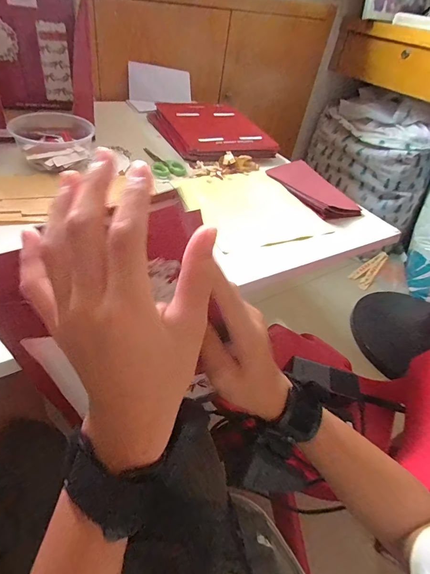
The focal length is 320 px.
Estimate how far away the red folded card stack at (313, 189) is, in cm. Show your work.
Edges: (266, 171), (361, 214)
True size ≈ 20.0 cm
Size in the image = sqrt((361 - 266)^2 + (214 - 171)^2) = 104 px
Depth = focal length * true size / size in the image = 320 * 20.0 / 104 = 61.5 cm
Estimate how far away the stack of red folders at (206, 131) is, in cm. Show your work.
Edges: (148, 115), (278, 151)
True size ≈ 31.3 cm
Size in the image = sqrt((278 - 148)^2 + (151 - 115)^2) = 135 px
Depth = focal length * true size / size in the image = 320 * 31.3 / 135 = 74.2 cm
